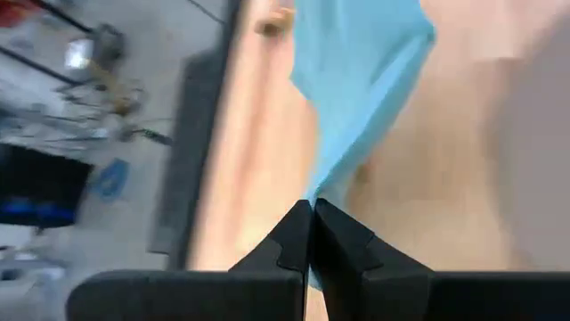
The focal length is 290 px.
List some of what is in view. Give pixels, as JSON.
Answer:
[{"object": "napkin", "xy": [318, 189]}]

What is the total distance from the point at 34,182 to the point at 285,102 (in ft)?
7.704

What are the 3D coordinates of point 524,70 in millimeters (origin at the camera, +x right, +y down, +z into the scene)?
(215, -84, 259)

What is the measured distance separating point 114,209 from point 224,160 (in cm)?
194.8

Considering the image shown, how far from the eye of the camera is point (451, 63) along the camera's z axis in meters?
0.292

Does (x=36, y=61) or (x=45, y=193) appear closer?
(x=45, y=193)

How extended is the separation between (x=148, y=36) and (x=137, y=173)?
4.020 ft

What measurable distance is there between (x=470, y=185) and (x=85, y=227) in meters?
2.516

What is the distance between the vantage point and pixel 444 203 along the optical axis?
0.855 ft

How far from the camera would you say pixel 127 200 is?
1930 millimetres

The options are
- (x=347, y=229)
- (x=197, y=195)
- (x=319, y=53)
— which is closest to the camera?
(x=347, y=229)

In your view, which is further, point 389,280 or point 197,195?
point 197,195

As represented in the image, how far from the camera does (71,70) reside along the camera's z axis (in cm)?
257.6

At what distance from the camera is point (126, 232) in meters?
1.851

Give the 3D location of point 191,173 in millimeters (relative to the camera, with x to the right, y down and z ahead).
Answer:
(-136, 14, 412)

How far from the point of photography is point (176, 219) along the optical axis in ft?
1.316

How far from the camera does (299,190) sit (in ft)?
1.109

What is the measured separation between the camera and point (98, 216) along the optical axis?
205.8cm
